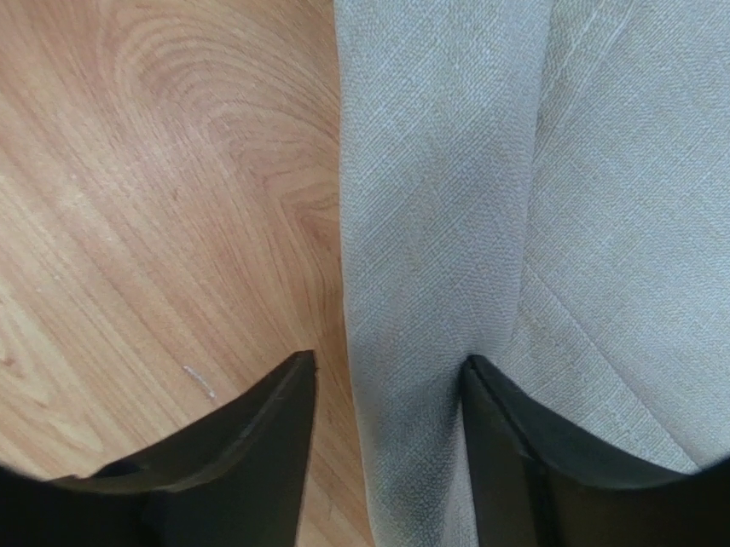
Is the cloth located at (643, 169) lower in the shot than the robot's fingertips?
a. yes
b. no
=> b
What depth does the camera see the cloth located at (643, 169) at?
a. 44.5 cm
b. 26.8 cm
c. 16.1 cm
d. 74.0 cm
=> c
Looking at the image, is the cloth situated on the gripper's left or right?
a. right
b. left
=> a
